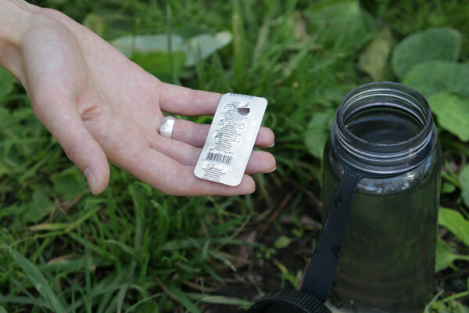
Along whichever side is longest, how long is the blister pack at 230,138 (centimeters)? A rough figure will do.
7
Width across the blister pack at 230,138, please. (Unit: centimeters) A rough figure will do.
4
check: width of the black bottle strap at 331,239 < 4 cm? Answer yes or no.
Yes.
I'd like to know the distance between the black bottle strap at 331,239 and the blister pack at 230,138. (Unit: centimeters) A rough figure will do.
12
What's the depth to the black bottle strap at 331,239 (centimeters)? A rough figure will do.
48
